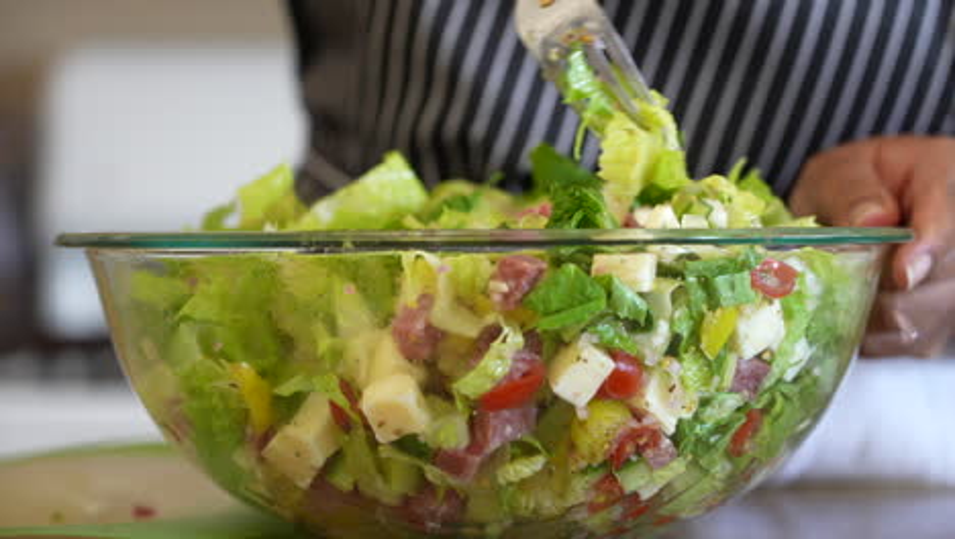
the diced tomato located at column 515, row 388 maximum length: 2.1 centimetres.
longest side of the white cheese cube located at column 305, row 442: 2.8 centimetres.
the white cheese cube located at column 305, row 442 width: 1.8 centimetres.
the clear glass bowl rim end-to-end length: 24.8 centimetres.
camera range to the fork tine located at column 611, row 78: 60.3 centimetres.
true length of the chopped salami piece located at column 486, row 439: 3.4 centimetres.
